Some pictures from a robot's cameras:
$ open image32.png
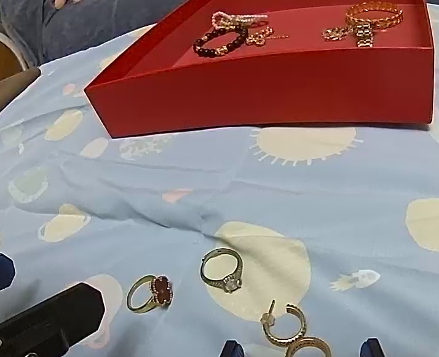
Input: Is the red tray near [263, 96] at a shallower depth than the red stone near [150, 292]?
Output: no
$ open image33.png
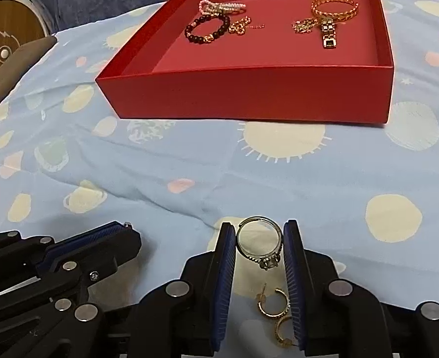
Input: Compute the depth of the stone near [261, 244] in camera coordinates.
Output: about 12.8cm
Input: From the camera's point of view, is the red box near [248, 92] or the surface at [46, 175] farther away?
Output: the surface at [46, 175]
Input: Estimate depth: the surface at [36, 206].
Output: about 25.0cm
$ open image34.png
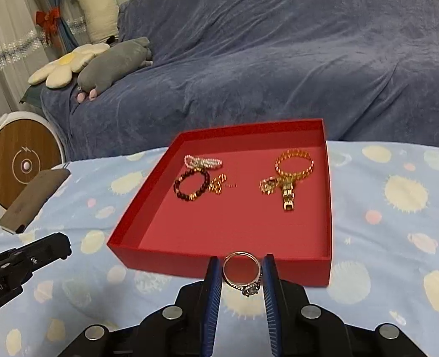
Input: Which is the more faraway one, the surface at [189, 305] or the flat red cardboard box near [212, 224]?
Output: the flat red cardboard box near [212, 224]
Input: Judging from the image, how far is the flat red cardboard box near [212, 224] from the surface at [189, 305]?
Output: about 24.1cm
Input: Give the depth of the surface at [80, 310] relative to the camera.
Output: about 26.1cm
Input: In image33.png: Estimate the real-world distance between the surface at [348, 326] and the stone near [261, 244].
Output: about 6.7cm
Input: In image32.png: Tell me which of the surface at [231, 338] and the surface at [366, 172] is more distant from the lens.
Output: the surface at [366, 172]
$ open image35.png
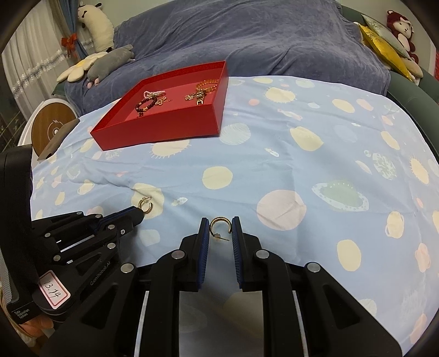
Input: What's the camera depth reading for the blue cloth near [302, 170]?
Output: about 17.7cm
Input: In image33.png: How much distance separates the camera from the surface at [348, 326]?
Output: about 6.3cm
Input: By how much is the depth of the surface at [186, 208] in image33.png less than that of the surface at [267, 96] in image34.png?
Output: 59.3cm
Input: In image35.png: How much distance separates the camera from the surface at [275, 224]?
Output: about 14.6cm
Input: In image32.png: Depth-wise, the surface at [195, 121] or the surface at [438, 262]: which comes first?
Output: the surface at [438, 262]
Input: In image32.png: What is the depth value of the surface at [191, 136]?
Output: about 26.4cm
